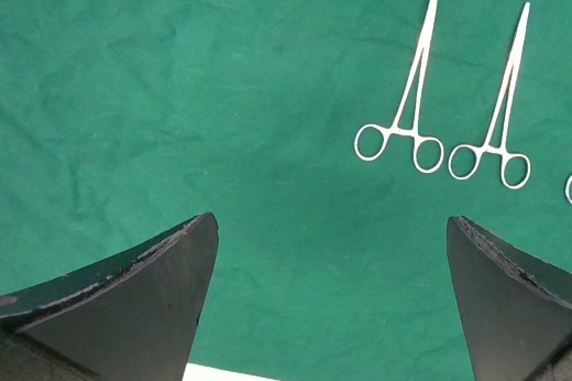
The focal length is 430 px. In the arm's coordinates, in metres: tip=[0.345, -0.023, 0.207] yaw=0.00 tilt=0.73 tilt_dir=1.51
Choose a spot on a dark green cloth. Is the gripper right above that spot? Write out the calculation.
Dark green cloth: at (199, 55)
Where the gripper would land: (332, 158)
Error right in the image ~ -0.098 m
Error up in the image ~ 0.076 m
Image right, in the arm's axes = (cos(yaw), sin(yaw)) = (cos(0.00), sin(0.00)) = (1.000, 0.000)
Image up, in the arm's axes = (-sin(yaw), cos(yaw)) = (0.000, 1.000)
Move = error right * image right + error up * image up = -0.098 * (1.000, 0.000) + 0.076 * (0.000, 1.000) = (-0.098, 0.076) m
Goal = tip + move = (0.345, -0.023) + (-0.098, 0.076) = (0.247, 0.053) m
Distance to move = sqrt((-0.098)**2 + 0.076**2) = 0.124 m
Lined up (within 0.02 m)? 0.124 >= 0.02, so no
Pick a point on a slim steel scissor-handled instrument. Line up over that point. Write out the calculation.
Slim steel scissor-handled instrument: at (419, 64)
Where the gripper would land: (332, 158)
Error right in the image ~ 0.066 m
Error up in the image ~ 0.071 m
Image right, in the arm's axes = (cos(yaw), sin(yaw)) = (cos(0.00), sin(0.00)) = (1.000, 0.000)
Image up, in the arm's axes = (-sin(yaw), cos(yaw)) = (0.000, 1.000)
Move = error right * image right + error up * image up = 0.066 * (1.000, 0.000) + 0.071 * (0.000, 1.000) = (0.066, 0.071) m
Goal = tip + move = (0.345, -0.023) + (0.066, 0.071) = (0.411, 0.048) m
Distance to move = sqrt(0.066**2 + 0.071**2) = 0.097 m
Lined up before the move (within 0.02 m)? 0.097 >= 0.02, so no
